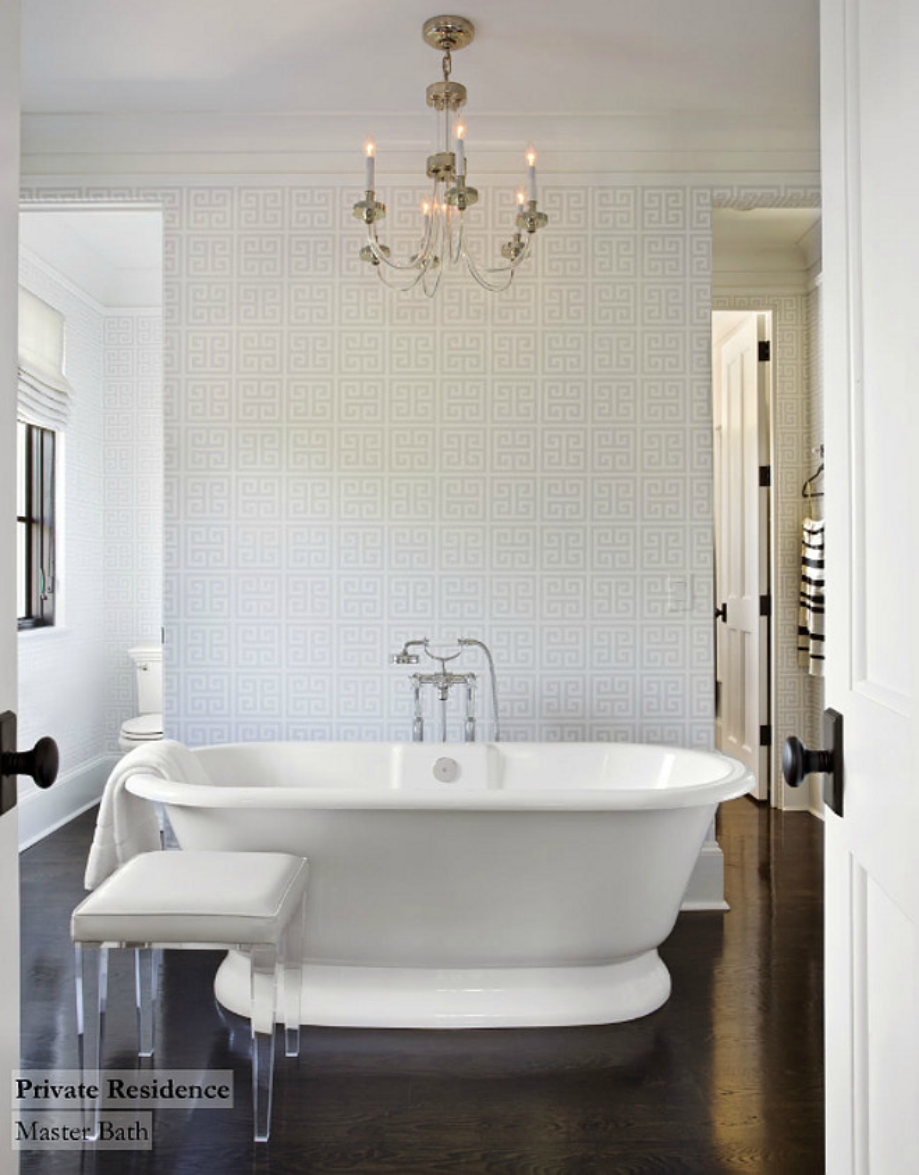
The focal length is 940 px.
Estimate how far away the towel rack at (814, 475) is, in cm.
453.9
